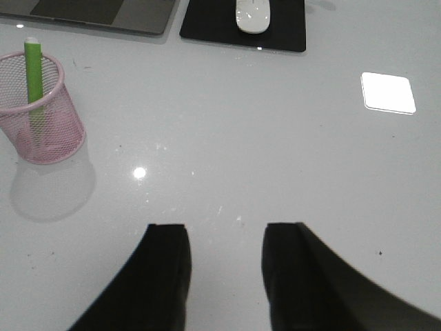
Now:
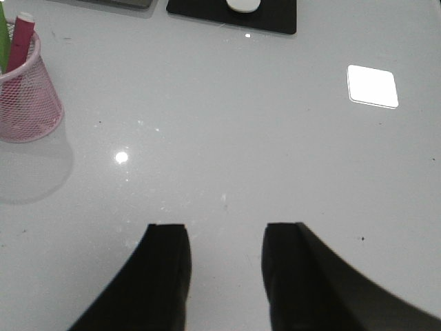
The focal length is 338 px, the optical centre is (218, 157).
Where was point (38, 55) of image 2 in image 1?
[62, 83]
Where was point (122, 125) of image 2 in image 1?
[139, 144]
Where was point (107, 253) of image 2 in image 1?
hidden
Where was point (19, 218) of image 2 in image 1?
[46, 234]
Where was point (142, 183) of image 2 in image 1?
[159, 198]
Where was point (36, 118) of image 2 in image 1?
[60, 141]
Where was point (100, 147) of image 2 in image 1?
[120, 165]
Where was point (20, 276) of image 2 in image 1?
[46, 289]
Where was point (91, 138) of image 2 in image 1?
[111, 157]
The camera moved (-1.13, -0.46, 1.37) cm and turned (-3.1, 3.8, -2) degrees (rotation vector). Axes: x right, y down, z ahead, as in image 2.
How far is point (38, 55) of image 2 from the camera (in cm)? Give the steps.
In image 1: (62, 83)
Lens distortion: small
Without the rotation = (62, 83) rotated by (3.1, -3.8, 2) degrees = (35, 55)
Shift in x = 35 - 38 = -3 px, too small to triangulate
Depth ~ 33.2 cm
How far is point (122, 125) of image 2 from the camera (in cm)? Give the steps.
In image 1: (139, 144)
Lens distortion: small
Without the rotation = (139, 144) rotated by (3.1, -3.8, 2) degrees = (115, 122)
Shift in x = 115 - 122 = -7 px, too small to triangulate
Depth ~ 41.2 cm
